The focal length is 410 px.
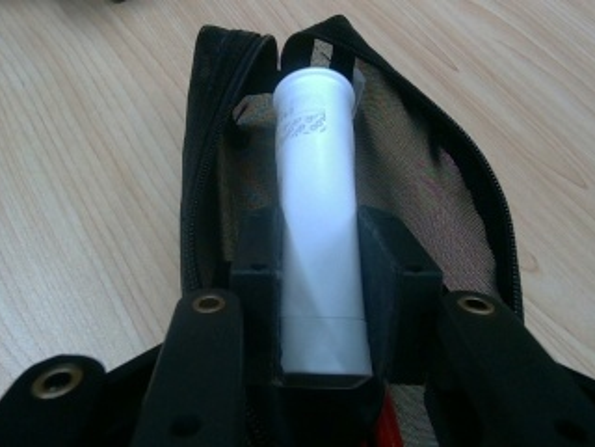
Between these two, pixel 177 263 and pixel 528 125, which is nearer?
pixel 177 263

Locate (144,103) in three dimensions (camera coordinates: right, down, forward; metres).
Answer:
(-0.080, -0.063, 0.207)

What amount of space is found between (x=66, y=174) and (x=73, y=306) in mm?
64

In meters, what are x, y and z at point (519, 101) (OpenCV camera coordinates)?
(0.133, -0.073, 0.248)

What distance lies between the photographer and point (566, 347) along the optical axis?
17.9 centimetres

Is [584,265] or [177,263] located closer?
[177,263]

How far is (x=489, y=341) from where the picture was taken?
0.06 m

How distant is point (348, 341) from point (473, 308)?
0.03 m

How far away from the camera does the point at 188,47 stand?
230 millimetres

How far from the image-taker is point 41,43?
216 mm

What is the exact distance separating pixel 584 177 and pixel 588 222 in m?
0.03

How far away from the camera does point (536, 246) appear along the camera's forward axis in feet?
0.66

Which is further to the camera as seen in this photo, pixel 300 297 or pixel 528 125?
pixel 528 125

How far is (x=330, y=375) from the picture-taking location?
88 mm

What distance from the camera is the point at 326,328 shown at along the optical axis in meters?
0.09

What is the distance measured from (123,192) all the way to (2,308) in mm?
66

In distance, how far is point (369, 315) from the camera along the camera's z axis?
90 millimetres
